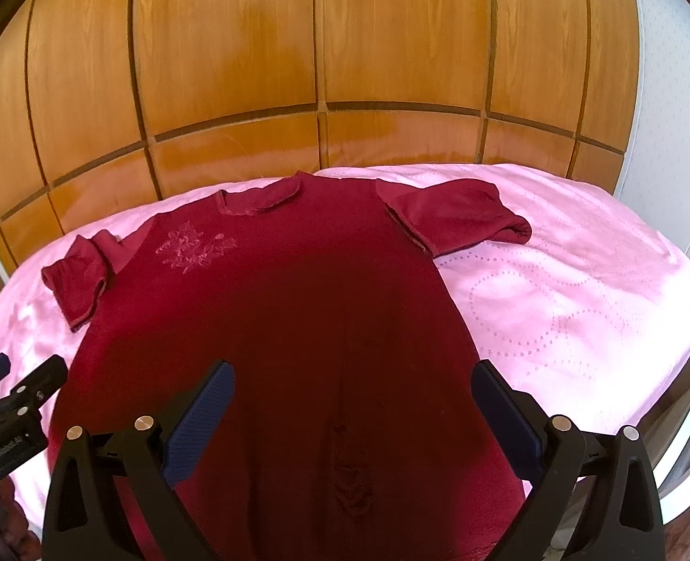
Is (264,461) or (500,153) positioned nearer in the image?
(264,461)

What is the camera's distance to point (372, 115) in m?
0.520

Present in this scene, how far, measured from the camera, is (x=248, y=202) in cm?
41.7

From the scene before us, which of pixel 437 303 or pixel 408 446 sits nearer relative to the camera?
pixel 408 446

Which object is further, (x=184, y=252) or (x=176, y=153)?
(x=176, y=153)

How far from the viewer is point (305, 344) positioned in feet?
0.710

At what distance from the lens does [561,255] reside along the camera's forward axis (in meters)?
0.319

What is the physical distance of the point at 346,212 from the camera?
0.372 meters

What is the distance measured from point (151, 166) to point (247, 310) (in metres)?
0.502

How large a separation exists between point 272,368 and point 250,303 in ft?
0.257

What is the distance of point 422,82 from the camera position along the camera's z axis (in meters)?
0.477

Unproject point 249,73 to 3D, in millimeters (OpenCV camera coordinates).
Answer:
(-183, -390, 422)

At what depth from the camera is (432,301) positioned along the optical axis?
0.798ft

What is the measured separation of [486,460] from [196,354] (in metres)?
0.229

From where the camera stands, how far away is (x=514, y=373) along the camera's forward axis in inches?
7.92

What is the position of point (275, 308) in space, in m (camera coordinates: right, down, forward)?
(-0.061, 0.024, 0.249)

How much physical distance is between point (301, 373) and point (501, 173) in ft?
1.926
